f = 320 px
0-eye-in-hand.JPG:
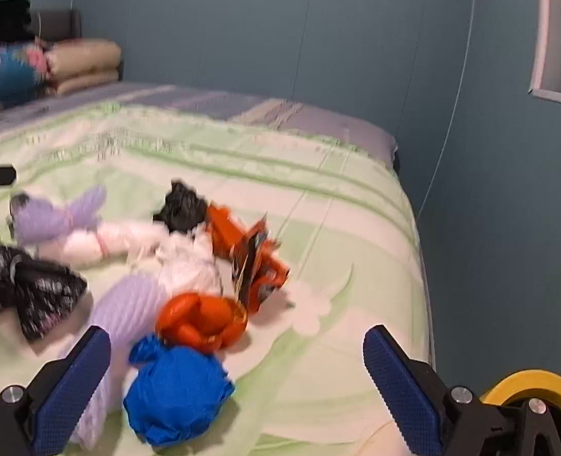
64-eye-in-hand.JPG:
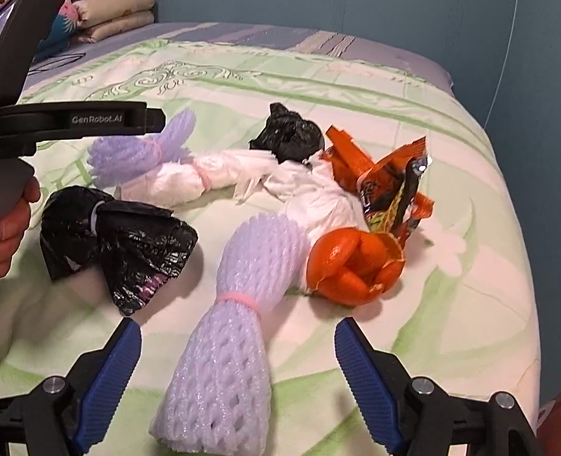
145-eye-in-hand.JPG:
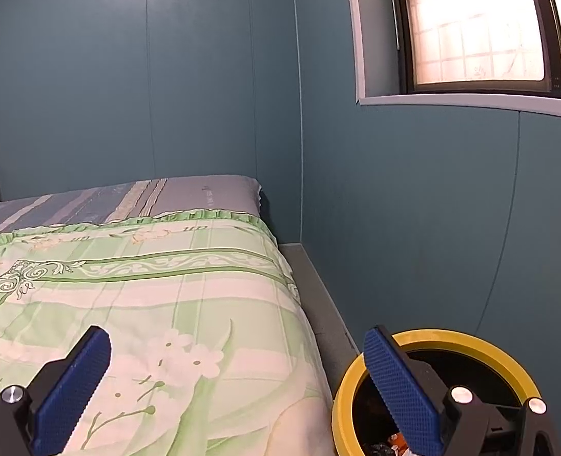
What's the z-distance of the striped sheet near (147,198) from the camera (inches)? 52.7
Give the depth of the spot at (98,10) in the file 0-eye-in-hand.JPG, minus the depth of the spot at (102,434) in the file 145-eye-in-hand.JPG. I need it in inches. 53.2
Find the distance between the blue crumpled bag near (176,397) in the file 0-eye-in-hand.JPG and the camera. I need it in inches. 5.9
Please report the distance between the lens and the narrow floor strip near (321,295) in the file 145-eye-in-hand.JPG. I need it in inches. 57.3
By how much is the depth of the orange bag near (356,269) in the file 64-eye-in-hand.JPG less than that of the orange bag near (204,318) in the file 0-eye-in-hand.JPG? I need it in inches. 1.2
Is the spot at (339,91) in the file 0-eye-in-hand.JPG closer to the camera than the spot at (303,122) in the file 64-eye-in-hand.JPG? no
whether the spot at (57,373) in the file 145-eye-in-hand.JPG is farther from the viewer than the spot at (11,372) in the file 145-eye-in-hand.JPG no
